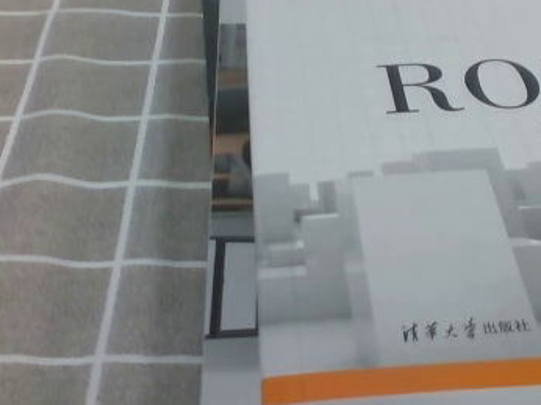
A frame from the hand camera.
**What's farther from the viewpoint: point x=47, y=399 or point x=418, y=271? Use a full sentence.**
Measured from the camera, the farther of point x=47, y=399 and point x=418, y=271 is point x=47, y=399.

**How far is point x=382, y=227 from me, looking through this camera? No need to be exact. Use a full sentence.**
Point x=382, y=227 appears at a camera distance of 23cm.

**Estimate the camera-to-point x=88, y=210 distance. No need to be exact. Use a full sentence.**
Relative to the camera, point x=88, y=210 sits at a depth of 32cm.

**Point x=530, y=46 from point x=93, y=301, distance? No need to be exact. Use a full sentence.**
The actual distance between point x=530, y=46 and point x=93, y=301 is close to 15cm.

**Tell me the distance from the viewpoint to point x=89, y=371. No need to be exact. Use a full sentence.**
The distance between the lens and point x=89, y=371 is 27cm.

